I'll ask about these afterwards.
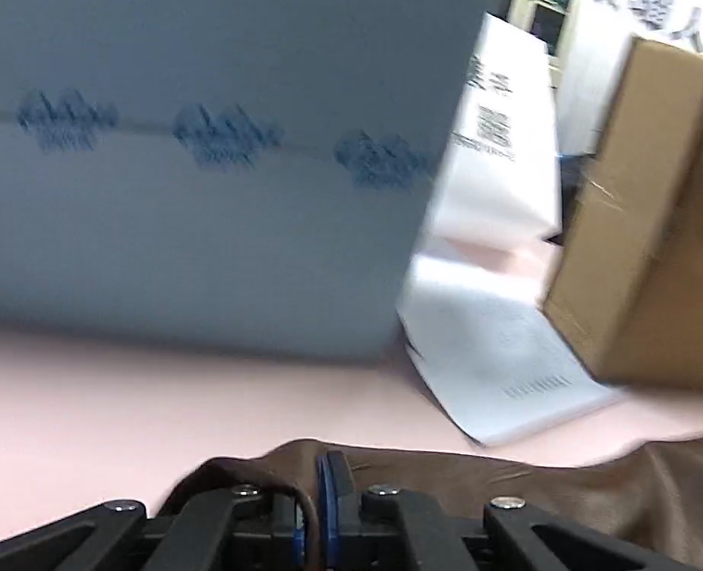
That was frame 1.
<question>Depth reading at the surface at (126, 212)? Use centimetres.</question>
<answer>about 30.2 cm</answer>
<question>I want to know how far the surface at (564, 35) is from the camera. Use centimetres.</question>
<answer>about 346.0 cm</answer>
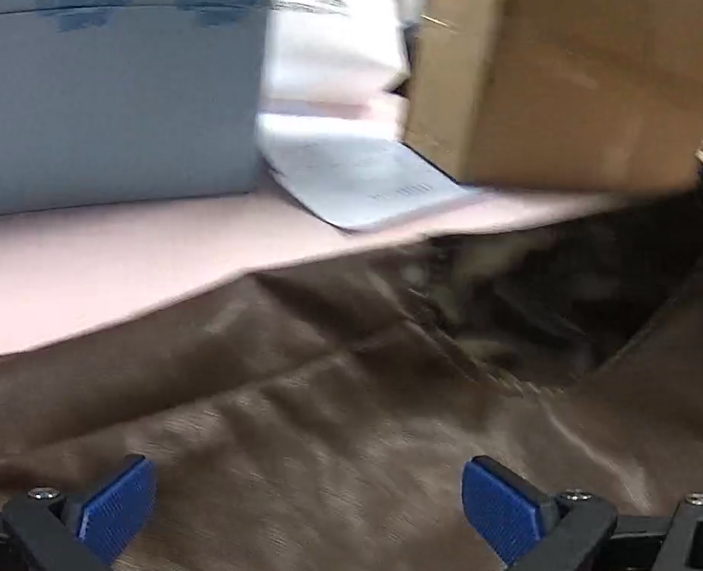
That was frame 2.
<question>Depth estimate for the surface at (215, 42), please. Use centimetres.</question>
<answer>about 33.2 cm</answer>
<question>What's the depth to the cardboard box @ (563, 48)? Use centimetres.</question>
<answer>about 45.6 cm</answer>
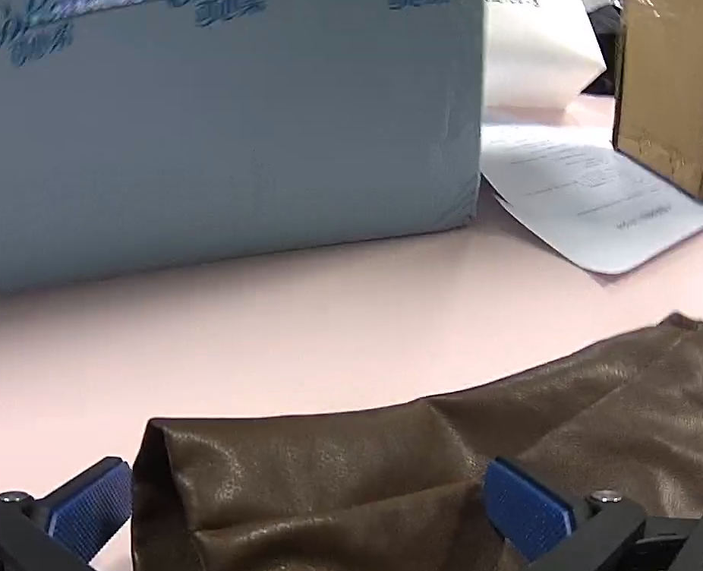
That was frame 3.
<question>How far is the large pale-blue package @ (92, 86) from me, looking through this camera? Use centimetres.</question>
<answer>about 23.5 cm</answer>
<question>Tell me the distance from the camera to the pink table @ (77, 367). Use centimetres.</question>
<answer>about 23.1 cm</answer>
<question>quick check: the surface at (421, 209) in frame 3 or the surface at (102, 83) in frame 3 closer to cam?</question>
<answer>the surface at (102, 83) in frame 3</answer>
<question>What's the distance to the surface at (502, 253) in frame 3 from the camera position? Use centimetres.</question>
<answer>about 30.7 cm</answer>
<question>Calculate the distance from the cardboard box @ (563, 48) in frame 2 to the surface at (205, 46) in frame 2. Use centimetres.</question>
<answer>about 31.6 cm</answer>
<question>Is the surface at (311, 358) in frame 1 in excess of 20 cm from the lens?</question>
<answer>yes</answer>
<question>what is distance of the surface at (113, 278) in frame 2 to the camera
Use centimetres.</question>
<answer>about 31.7 cm</answer>
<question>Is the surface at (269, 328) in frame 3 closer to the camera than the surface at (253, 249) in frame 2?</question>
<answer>yes</answer>
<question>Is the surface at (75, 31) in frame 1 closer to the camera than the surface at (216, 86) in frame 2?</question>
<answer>yes</answer>
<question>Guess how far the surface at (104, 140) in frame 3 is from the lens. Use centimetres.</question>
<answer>about 25.0 cm</answer>
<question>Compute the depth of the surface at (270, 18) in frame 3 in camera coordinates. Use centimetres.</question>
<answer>about 24.0 cm</answer>
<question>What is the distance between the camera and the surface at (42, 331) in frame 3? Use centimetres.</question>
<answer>about 25.5 cm</answer>
